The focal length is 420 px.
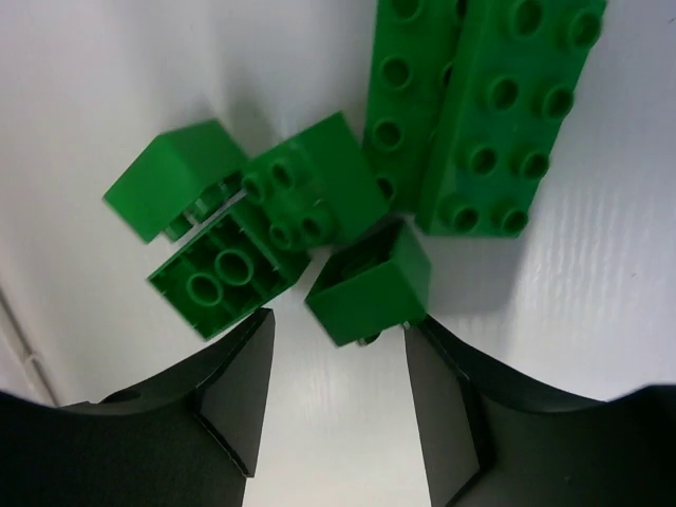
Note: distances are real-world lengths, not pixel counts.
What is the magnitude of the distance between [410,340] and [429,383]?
3.0 cm

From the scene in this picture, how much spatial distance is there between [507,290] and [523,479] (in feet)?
0.290

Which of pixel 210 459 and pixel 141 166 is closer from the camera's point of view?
pixel 210 459

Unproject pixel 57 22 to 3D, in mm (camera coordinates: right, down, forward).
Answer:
(-94, -77, 134)

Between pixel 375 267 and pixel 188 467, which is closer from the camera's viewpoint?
pixel 188 467

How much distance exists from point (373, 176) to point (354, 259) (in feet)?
0.094

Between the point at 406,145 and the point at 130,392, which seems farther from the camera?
the point at 406,145

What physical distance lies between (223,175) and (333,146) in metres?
0.036

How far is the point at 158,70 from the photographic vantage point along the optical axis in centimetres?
13.4

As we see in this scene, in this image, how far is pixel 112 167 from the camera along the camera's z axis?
0.154 m

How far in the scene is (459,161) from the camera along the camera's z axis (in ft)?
0.347

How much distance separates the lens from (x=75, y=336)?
0.201 m

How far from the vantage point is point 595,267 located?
12.9cm

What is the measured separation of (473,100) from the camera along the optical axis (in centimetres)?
9.9

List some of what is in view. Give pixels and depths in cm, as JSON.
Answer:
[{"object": "small green brick", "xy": [370, 277], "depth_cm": 11.8}, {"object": "green bricks", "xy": [465, 106], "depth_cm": 10.0}]

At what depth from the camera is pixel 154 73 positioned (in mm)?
134

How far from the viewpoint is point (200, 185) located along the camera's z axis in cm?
11.5

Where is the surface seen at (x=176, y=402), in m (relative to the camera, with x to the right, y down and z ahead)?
(-0.028, 0.024, 0.069)
